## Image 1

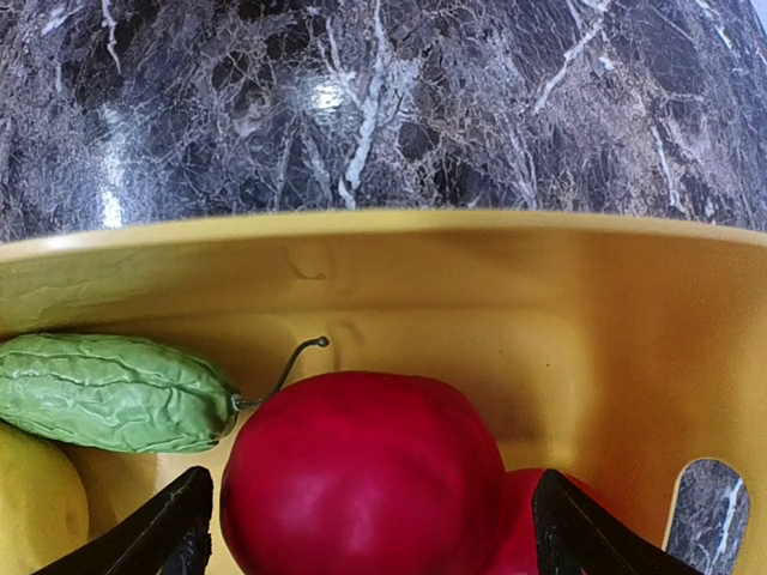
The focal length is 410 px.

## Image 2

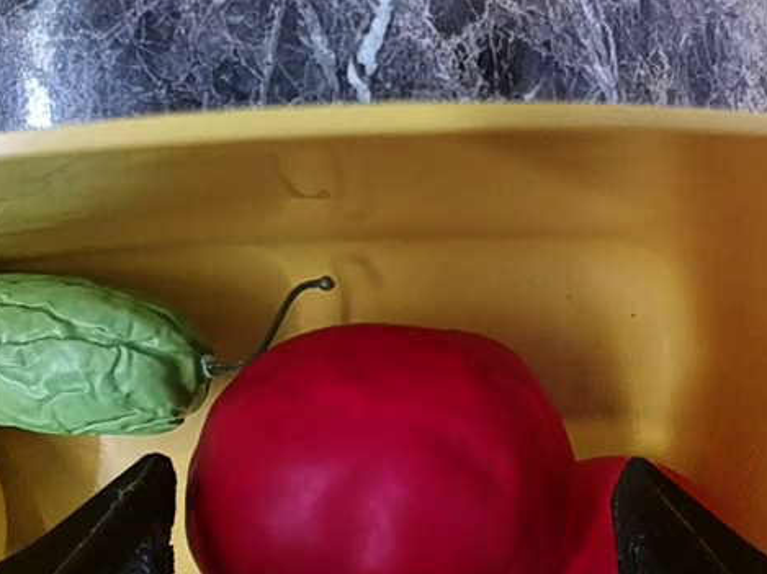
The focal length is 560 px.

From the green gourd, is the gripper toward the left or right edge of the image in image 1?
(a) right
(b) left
(a) right
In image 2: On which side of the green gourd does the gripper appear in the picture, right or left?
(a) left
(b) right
(b) right
